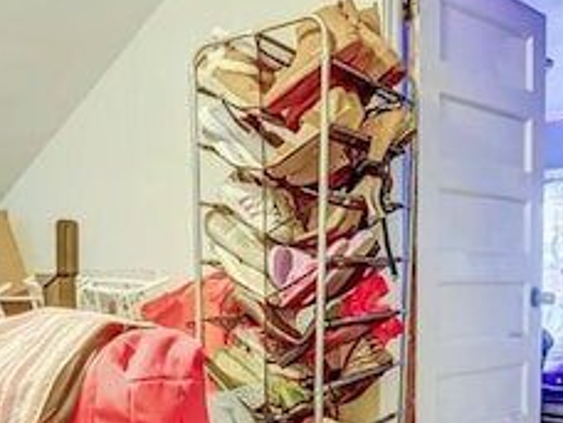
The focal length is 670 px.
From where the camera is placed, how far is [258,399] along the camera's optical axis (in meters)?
1.67

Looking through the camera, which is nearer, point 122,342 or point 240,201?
point 122,342

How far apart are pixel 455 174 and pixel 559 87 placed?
3143mm

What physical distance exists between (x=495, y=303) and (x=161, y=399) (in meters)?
1.90

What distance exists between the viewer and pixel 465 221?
242cm

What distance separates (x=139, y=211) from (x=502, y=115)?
1.40m

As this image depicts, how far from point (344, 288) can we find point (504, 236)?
1000 millimetres

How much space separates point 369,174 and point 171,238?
1063 mm

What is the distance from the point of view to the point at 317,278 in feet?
5.43

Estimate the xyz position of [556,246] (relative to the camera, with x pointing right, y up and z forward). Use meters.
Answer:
(1.92, -0.30, 5.39)

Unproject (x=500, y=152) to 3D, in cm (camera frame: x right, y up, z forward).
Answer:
(73, 18, 260)

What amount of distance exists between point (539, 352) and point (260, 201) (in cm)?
153

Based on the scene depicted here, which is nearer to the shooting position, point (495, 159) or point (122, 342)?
point (122, 342)

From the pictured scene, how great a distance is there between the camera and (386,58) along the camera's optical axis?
1903mm

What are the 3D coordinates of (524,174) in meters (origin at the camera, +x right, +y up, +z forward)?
(0.85, 0.11, 2.74)

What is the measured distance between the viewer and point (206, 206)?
191cm

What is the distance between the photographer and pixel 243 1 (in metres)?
2.69

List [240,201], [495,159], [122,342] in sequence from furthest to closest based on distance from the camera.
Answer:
[495,159]
[240,201]
[122,342]

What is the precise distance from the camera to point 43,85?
9.43 feet

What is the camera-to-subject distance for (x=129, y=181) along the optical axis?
9.35ft

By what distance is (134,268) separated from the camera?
2.80m

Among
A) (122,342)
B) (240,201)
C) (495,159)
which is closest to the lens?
(122,342)
